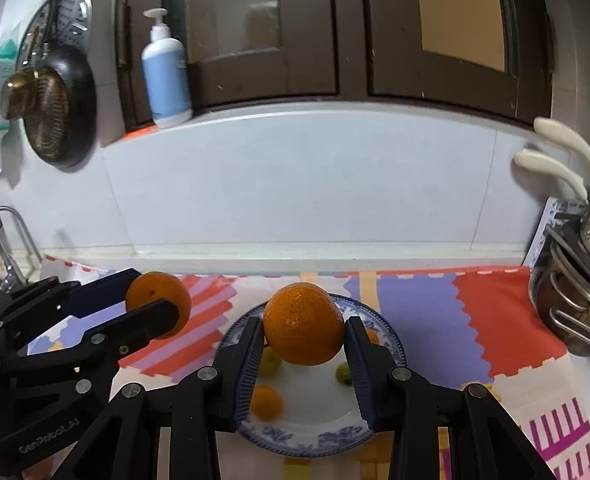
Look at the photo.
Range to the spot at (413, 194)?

0.325 metres from the camera.

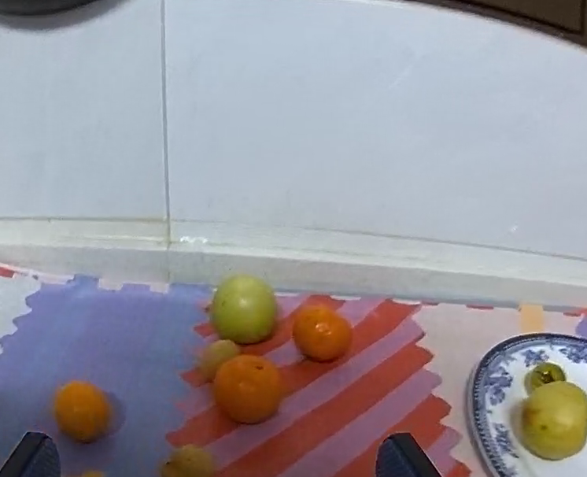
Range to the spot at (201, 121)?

0.350 metres from the camera.

